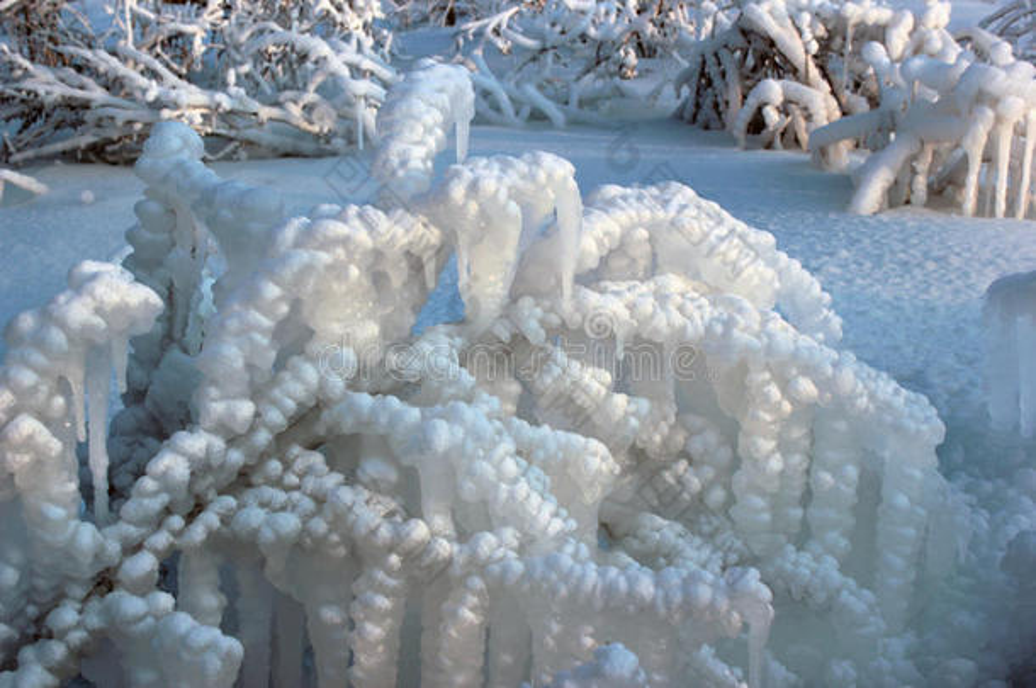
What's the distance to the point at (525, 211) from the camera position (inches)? 79.8 in
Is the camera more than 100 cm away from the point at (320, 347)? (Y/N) Y
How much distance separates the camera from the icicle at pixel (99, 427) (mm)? 1866 mm
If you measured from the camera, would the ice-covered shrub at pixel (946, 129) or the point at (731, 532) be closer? The point at (731, 532)
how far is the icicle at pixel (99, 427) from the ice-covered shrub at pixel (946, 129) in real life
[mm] 2797 mm
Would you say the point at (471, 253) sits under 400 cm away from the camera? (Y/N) Y
